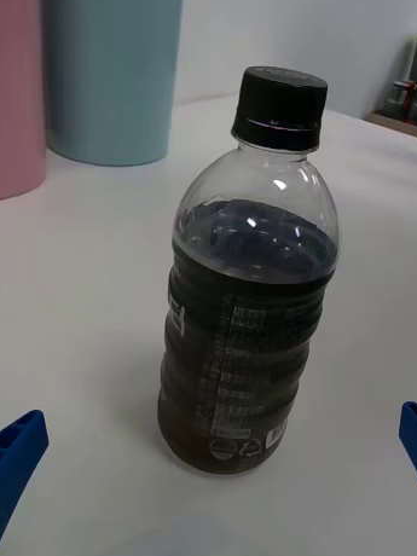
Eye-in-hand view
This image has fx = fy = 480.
[request] Range to the PET bottle at (248, 296)?
[reply] approximately 174 millimeters
[request] Range to the light blue bin at (109, 48)?
[reply] approximately 491 millimeters
[request] Range to the point at (208, 143)?
[reply] approximately 685 millimeters
[request] Range to the point at (253, 305)?
[reply] approximately 176 millimeters
[request] Range to the point at (407, 270)?
[reply] approximately 439 millimeters
[request] Range to the point at (272, 76)?
[reply] approximately 159 millimeters
[request] Please compare the point at (412, 169) and the point at (177, 427) and say which is nearer to the camera.
[reply] the point at (177, 427)
[request] Let me know whether the point at (99, 164) is farther from the camera than 1000 millimeters.
[reply] no
